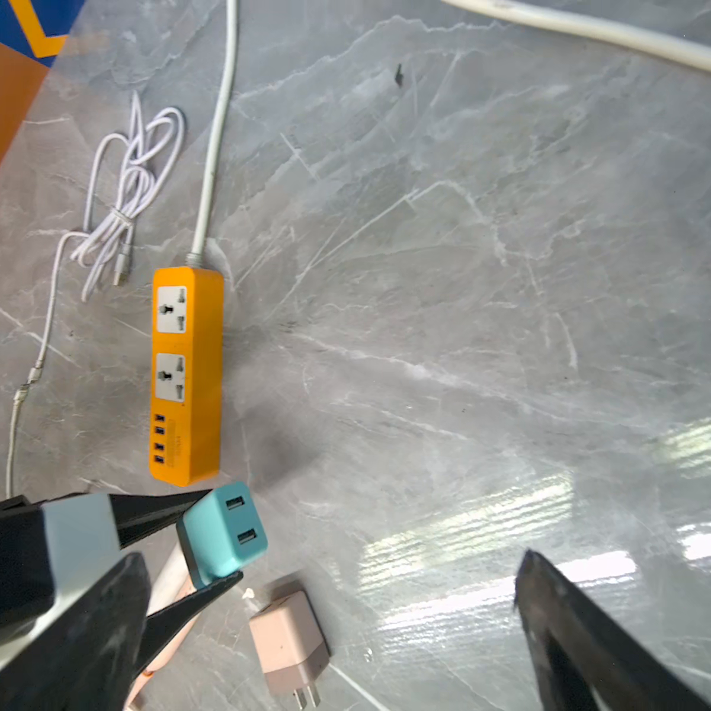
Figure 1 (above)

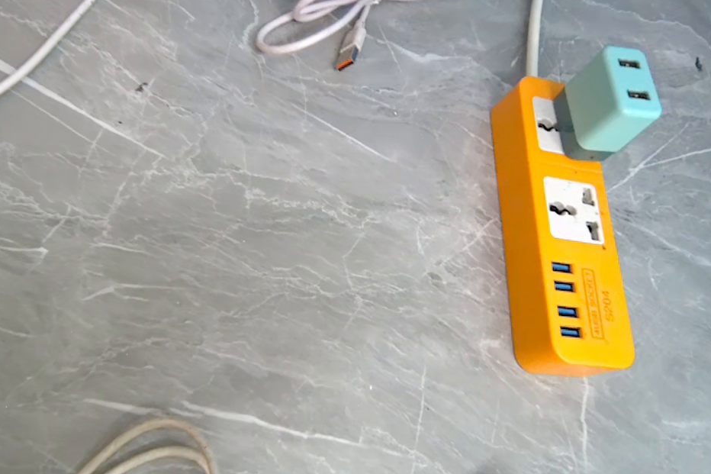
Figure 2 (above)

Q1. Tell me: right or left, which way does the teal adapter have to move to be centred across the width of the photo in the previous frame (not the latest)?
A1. right

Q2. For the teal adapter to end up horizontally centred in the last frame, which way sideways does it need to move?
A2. left

